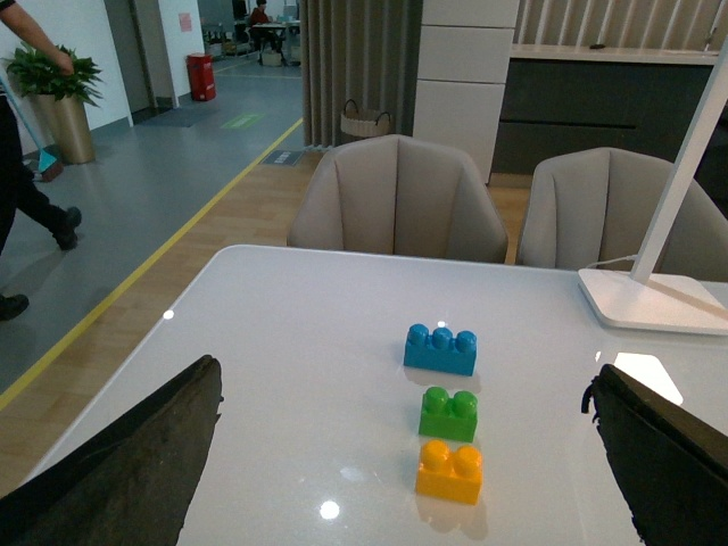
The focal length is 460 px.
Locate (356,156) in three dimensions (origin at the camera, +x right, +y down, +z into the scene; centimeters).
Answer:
(-1.5, -27.5, 101.4)

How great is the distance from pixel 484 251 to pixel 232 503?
2.332 ft

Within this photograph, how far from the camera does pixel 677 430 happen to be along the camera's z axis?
3.00 inches

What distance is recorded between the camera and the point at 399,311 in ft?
2.47

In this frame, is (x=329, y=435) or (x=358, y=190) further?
(x=358, y=190)

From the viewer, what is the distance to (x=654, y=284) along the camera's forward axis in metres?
0.80

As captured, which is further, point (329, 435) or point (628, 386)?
point (329, 435)

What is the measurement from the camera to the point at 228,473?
484 mm

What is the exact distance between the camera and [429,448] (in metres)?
0.44

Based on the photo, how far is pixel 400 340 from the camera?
68.3 centimetres

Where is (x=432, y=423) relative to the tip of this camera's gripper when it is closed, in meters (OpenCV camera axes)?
(0.069, 0.140, 0.408)

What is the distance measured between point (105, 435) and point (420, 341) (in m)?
0.55

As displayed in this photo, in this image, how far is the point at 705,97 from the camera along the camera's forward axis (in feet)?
2.10

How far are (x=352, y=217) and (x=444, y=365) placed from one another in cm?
52.3

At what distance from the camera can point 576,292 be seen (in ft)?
2.66

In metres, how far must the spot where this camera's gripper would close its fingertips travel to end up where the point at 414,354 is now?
0.52

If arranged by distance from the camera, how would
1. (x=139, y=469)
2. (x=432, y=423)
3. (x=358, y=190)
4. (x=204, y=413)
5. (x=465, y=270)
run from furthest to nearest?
(x=358, y=190) > (x=465, y=270) > (x=432, y=423) > (x=204, y=413) > (x=139, y=469)

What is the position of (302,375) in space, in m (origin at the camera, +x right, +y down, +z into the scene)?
(-0.083, 0.131, 0.616)

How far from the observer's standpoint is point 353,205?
1.04 meters

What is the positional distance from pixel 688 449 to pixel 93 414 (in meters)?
0.63

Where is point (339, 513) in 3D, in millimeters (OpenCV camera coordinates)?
(-23, 231, 446)

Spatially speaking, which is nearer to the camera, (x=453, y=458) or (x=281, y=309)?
(x=453, y=458)

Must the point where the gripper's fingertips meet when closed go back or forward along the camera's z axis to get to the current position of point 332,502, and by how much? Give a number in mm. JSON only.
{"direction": "forward", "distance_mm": 355}

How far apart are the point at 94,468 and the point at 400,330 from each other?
25.58 inches

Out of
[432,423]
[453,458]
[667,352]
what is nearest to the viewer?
[453,458]

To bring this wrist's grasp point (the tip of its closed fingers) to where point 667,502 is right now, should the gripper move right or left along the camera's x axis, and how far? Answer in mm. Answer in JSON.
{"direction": "right", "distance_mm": 44}
